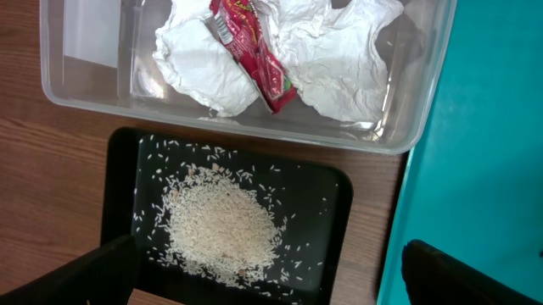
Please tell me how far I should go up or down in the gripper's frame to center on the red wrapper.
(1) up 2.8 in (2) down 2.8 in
1
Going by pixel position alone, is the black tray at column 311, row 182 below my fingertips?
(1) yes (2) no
2
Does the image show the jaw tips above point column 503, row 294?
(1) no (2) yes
2
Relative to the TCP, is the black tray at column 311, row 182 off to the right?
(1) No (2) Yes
2
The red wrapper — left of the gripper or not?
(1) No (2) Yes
2
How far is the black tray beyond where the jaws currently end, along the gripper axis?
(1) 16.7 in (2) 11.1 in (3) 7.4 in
3
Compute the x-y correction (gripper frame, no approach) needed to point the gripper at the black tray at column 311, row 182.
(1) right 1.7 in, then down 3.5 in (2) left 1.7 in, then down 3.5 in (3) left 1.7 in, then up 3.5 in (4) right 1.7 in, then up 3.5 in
1
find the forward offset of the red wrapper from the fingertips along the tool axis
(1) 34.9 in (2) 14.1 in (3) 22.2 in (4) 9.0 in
4
